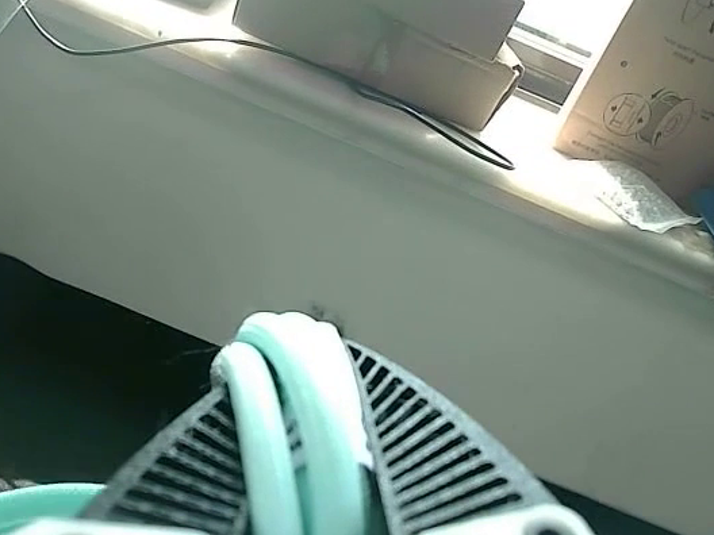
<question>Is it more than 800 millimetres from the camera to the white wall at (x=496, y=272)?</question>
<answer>No</answer>
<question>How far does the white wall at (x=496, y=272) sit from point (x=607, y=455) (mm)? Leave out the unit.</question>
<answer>216</answer>
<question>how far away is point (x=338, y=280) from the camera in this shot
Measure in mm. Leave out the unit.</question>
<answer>471</answer>
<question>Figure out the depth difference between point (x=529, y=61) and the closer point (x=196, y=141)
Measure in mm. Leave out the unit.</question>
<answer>168</answer>
